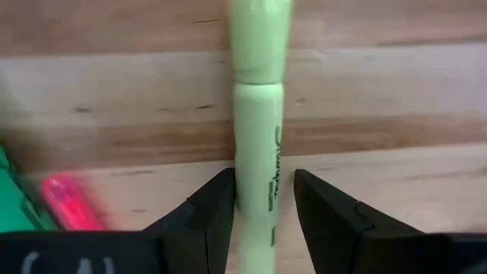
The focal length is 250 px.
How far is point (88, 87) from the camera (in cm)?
8.3
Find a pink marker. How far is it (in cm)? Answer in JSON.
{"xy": [68, 205], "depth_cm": 9.6}
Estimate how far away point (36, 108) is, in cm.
8.5
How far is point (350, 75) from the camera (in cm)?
8.8
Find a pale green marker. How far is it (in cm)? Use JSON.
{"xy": [259, 114], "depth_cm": 8.0}
